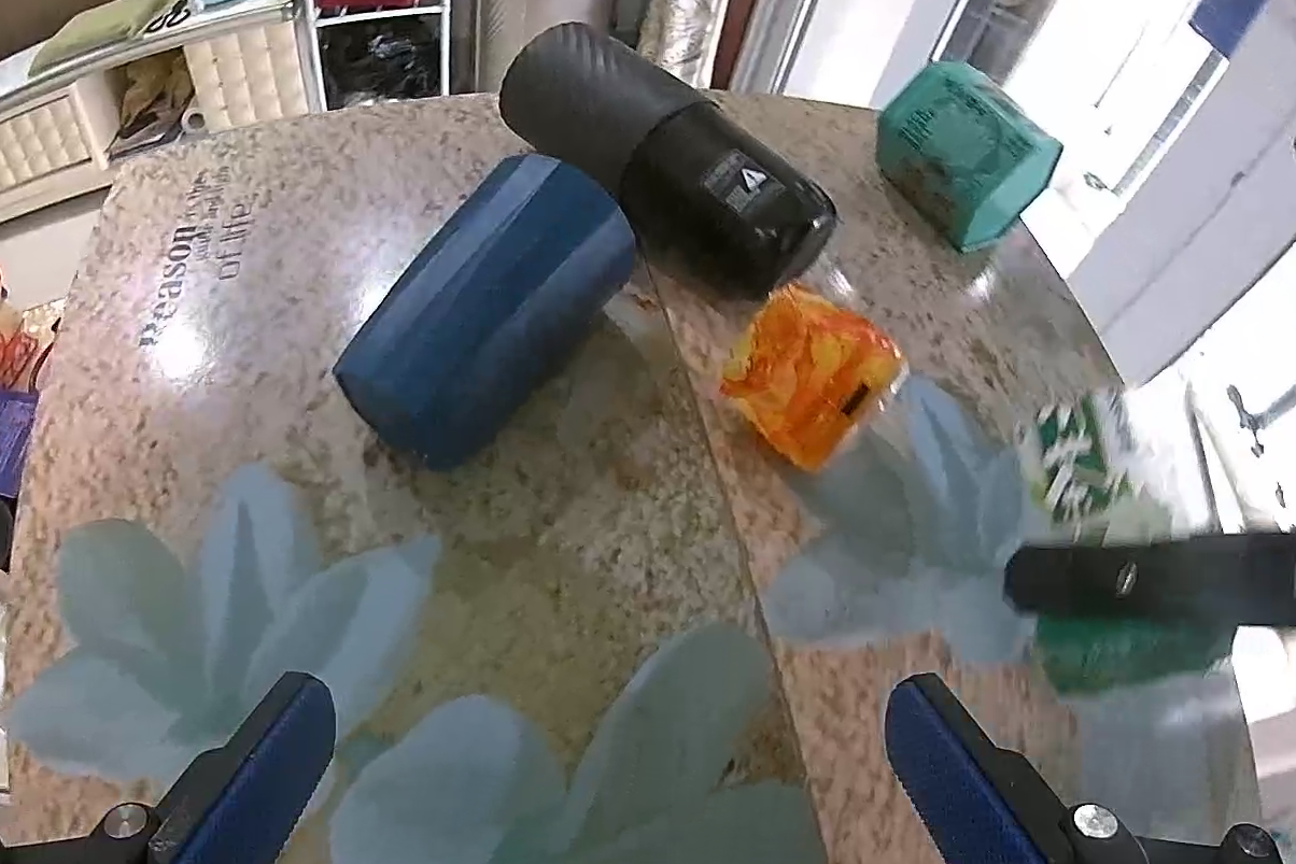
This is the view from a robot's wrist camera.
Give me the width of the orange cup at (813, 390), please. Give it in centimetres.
The orange cup at (813, 390): about 5.4 centimetres.
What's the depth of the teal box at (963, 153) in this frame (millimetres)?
About 312 millimetres.
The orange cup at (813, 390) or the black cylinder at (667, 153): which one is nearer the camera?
The orange cup is nearer.
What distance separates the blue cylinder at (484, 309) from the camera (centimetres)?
About 21.8 centimetres.
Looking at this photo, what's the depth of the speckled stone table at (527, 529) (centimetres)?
Close to 24.7 centimetres.
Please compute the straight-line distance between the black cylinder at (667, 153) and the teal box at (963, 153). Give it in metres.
Estimated: 0.191 metres.
